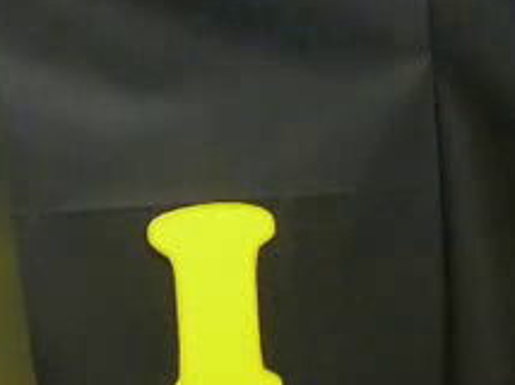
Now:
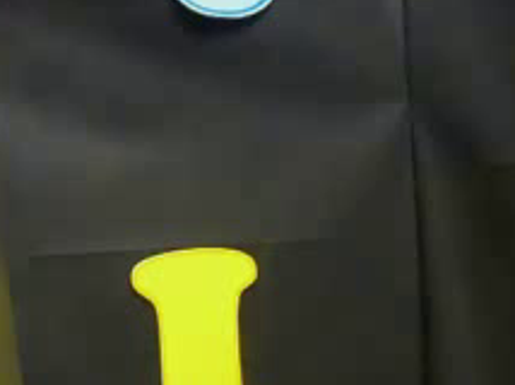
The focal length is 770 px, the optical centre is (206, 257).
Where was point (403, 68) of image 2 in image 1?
[425, 24]
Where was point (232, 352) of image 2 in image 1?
[250, 309]
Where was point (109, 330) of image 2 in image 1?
[124, 287]
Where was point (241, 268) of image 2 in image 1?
[259, 224]
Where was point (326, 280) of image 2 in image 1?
[345, 237]
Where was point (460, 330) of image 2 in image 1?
[482, 291]
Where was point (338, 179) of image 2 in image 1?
[358, 136]
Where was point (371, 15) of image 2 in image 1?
out of view
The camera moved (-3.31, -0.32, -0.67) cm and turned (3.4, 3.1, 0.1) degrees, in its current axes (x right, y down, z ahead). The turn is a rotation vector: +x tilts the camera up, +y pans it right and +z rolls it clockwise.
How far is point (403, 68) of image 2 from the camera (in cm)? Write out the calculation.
Same point in image 1: (425, 24)
Lens distortion: too large to triangulate
Estimated depth ≈ 113.5 cm
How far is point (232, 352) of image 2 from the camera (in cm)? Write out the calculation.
Same point in image 1: (250, 309)
Lens distortion: too large to triangulate
Estimated depth ≈ 104.5 cm
